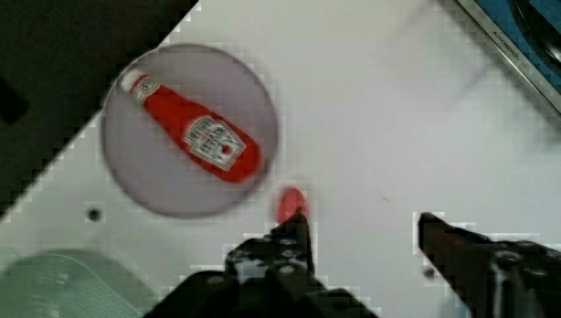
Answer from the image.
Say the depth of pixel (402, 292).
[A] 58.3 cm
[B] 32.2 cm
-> A
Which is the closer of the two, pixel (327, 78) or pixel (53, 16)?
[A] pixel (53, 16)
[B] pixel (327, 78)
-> B
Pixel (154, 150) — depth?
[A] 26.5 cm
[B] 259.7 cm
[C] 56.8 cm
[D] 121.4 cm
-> C
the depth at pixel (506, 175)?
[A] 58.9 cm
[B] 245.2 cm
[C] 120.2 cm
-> A
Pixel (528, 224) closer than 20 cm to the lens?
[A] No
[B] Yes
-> A
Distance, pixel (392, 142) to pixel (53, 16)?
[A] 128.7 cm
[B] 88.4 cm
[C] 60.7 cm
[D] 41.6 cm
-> A
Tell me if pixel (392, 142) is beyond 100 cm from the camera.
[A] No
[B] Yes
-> A
